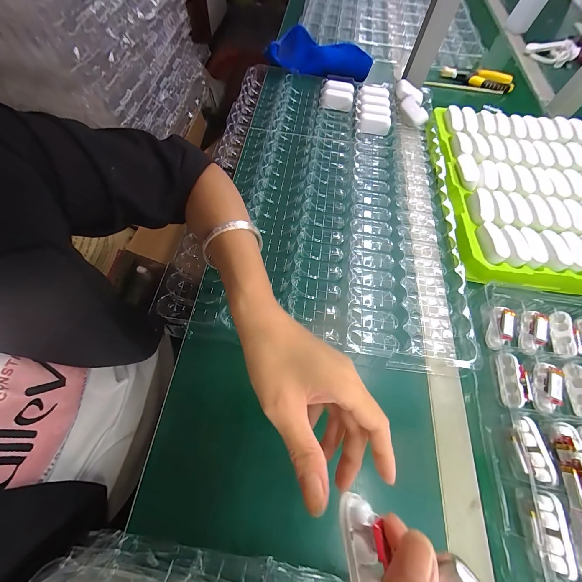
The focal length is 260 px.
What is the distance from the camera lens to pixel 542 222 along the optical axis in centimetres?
39.9

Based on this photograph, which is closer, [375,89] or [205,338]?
[205,338]

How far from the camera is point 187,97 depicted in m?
0.936

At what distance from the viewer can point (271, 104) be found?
52.8cm

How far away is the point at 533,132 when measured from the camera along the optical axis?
492 millimetres

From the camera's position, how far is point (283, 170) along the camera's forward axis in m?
0.452

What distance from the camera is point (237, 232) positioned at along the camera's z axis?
240 mm

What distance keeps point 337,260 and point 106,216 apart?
0.911ft

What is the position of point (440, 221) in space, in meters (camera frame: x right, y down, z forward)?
(0.240, -0.111, 0.417)

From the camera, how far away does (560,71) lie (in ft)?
2.229

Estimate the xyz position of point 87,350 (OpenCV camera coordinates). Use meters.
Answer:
(-0.188, 0.055, 0.241)

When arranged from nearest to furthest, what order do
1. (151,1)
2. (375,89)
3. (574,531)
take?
(574,531)
(375,89)
(151,1)

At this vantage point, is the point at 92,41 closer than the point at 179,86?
Yes

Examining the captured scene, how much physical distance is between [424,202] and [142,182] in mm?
417

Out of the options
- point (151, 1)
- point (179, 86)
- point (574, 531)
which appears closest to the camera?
point (574, 531)

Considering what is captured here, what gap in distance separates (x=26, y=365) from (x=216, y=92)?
1.589 meters

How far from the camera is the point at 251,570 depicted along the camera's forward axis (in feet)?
0.719

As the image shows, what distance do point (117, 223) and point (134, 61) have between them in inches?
26.55

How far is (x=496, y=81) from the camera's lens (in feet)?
1.983

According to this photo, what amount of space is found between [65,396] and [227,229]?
0.673ft

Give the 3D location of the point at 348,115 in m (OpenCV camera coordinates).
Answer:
(0.118, -0.357, 0.530)

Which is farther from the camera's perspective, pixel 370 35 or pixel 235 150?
pixel 370 35

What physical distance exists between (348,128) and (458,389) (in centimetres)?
49.9
